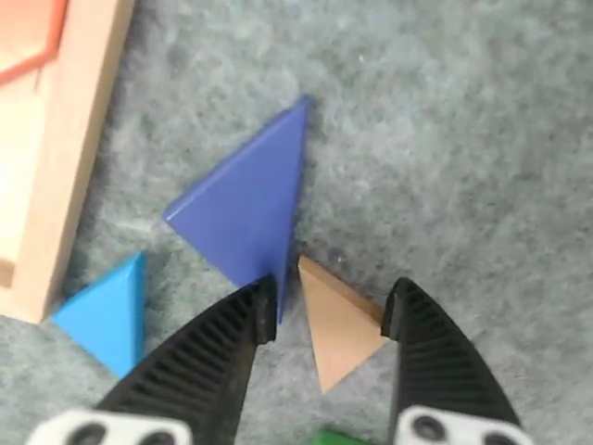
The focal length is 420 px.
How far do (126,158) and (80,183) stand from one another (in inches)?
0.53

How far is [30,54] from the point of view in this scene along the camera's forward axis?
0.092 meters

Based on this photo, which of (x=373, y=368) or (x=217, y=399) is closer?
(x=217, y=399)

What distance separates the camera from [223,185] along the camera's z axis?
0.354ft

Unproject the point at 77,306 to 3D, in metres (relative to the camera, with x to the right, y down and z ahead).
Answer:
(-0.061, 0.025, 0.121)

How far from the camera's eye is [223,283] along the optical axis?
4.88 inches

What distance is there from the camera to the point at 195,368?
0.090 m

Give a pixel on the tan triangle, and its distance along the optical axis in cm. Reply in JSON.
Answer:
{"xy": [338, 329], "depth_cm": 12.5}

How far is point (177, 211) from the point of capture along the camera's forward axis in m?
0.110

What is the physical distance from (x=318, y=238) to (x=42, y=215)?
72mm

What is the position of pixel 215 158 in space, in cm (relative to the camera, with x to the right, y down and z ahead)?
(-2.0, -1.5, 10.9)

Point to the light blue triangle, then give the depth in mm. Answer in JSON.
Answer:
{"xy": [103, 310], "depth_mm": 121}

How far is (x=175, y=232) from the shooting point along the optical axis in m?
0.116

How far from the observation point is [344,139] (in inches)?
4.12

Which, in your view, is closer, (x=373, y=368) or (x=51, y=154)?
(x=51, y=154)

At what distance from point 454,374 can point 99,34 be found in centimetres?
10.3

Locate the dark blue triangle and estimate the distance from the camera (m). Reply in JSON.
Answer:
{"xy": [246, 217], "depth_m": 0.111}

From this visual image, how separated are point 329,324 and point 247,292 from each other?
2.9cm

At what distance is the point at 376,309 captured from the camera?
0.125m

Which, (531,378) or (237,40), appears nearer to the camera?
(237,40)
